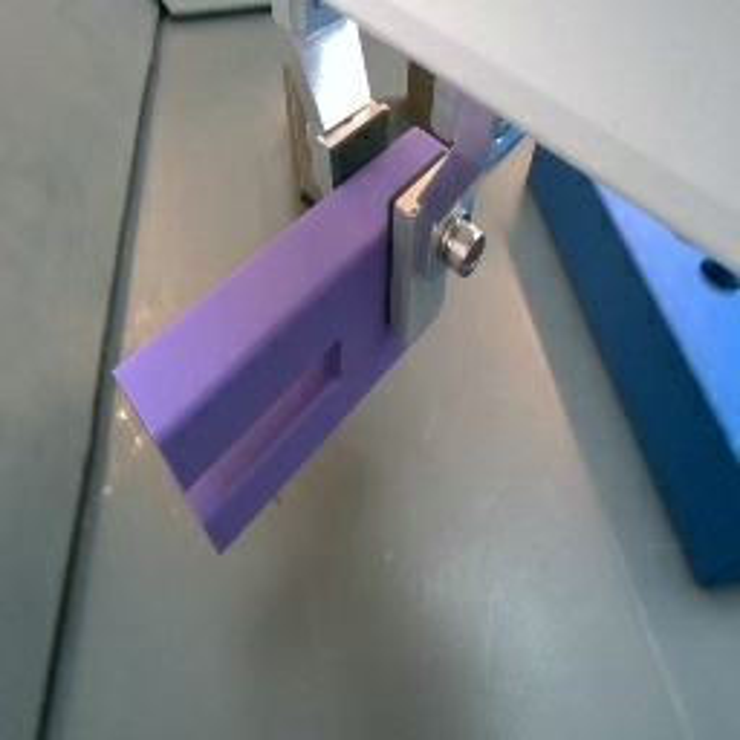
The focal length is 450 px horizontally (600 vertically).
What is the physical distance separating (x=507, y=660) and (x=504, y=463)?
0.070m

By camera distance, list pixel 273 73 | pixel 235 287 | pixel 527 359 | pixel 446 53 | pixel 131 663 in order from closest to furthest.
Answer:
1. pixel 446 53
2. pixel 235 287
3. pixel 131 663
4. pixel 527 359
5. pixel 273 73

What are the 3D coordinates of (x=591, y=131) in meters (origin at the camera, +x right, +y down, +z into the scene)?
(0.031, -0.024, 0.060)

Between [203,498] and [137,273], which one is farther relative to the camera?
[137,273]

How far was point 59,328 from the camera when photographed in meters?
0.238

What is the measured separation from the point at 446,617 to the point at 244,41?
42.4cm

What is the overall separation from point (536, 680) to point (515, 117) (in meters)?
0.177

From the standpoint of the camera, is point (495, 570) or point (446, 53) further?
point (495, 570)

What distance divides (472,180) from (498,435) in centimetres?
14.5

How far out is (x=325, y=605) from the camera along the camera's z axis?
0.198m

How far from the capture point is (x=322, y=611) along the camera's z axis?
0.197m

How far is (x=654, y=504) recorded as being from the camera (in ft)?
0.716

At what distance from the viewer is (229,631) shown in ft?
0.634

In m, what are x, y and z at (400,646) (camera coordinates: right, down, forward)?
(0.016, 0.088, 0.190)

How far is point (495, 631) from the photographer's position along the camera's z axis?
0.633 ft

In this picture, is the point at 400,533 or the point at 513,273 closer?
the point at 400,533

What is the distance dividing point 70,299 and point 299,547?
6.58 inches

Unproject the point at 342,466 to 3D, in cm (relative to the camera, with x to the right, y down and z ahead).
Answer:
(-1.0, 3.7, 22.9)

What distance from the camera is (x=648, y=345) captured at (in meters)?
0.219

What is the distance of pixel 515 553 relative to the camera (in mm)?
208

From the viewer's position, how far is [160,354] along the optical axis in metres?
0.112

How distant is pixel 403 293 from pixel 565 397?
0.144 meters

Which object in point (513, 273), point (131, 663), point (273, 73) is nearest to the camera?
point (131, 663)
